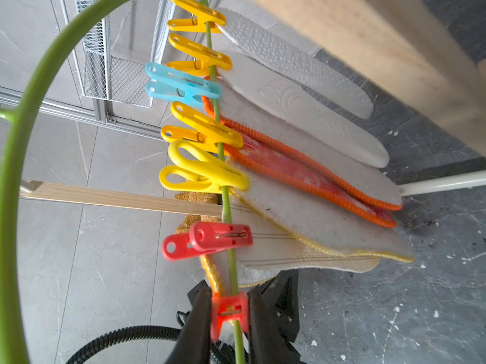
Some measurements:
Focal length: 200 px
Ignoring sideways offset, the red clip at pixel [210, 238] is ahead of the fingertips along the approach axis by 25mm.
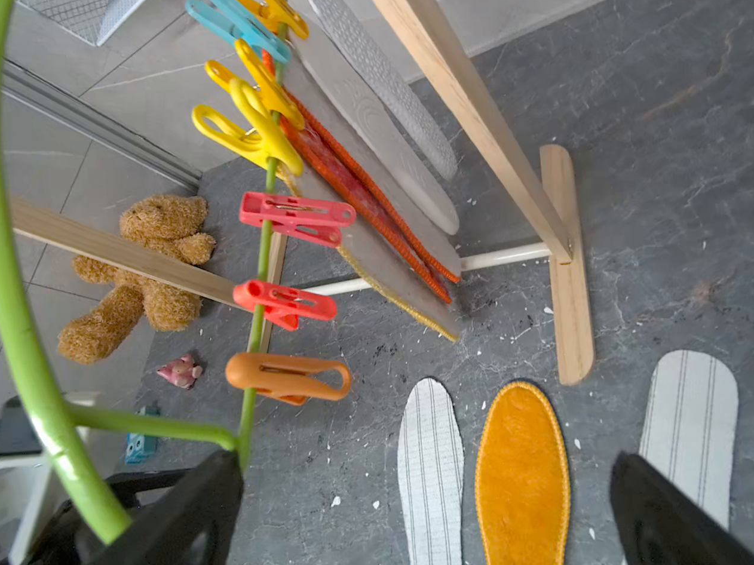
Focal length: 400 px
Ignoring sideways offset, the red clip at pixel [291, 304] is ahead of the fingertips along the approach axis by 98mm.
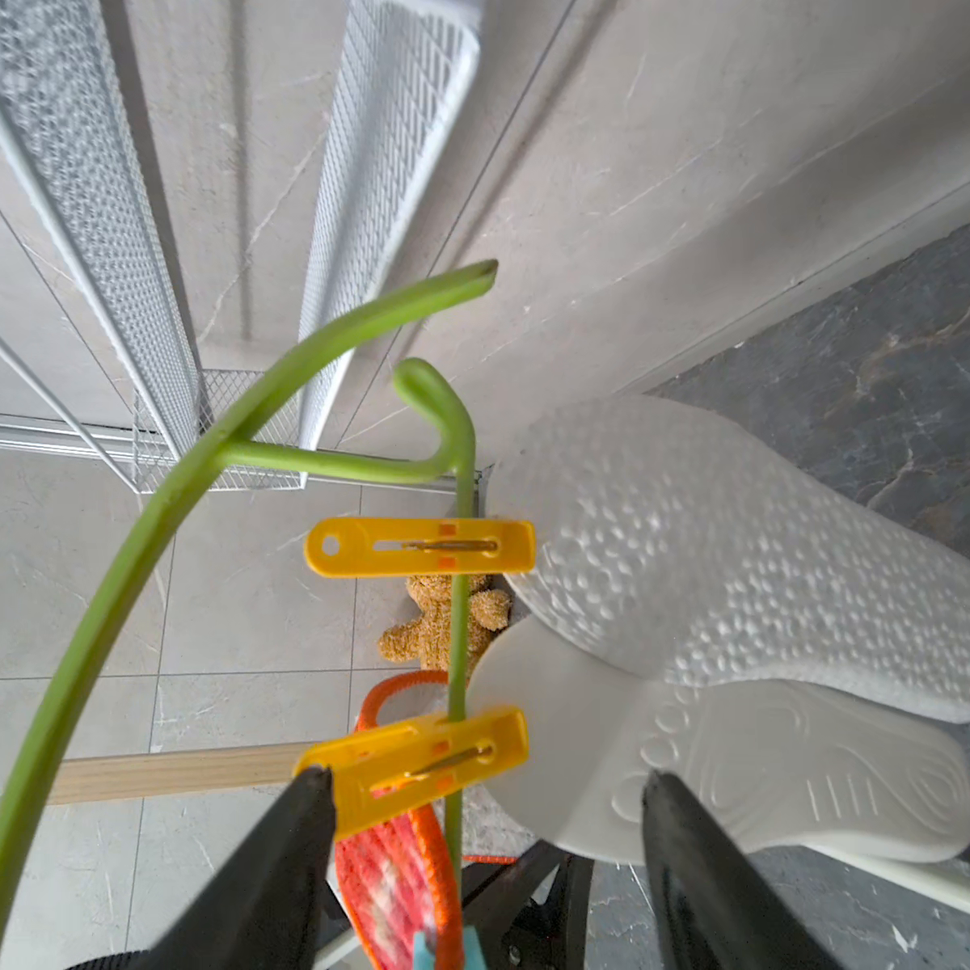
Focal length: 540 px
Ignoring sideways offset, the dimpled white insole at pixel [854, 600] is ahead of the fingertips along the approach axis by 51mm.
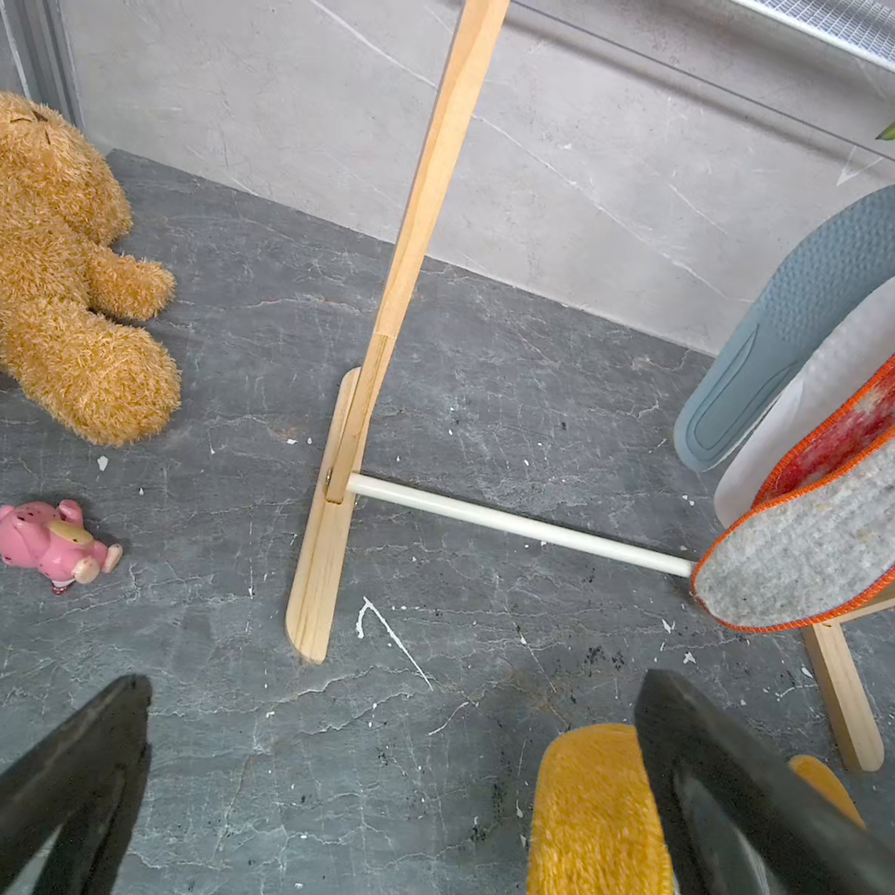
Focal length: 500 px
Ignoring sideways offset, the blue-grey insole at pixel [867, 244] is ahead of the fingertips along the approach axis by 281mm.
